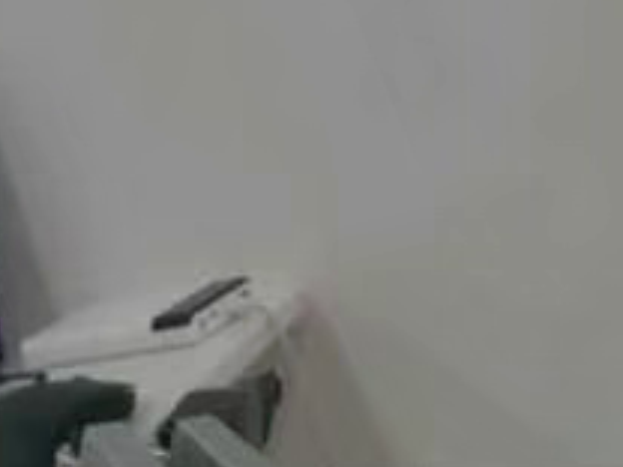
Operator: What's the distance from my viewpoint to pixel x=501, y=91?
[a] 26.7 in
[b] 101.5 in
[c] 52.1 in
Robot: [a] 26.7 in
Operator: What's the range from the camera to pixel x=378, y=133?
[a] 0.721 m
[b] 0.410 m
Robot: [a] 0.721 m
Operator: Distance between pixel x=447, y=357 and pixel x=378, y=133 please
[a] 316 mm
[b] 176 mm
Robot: [b] 176 mm
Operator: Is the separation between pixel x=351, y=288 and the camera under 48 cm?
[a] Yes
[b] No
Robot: [b] No
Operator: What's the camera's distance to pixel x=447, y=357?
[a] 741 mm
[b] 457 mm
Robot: [a] 741 mm
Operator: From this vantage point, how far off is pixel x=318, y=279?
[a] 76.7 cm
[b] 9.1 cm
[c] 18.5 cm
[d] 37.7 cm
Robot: [a] 76.7 cm
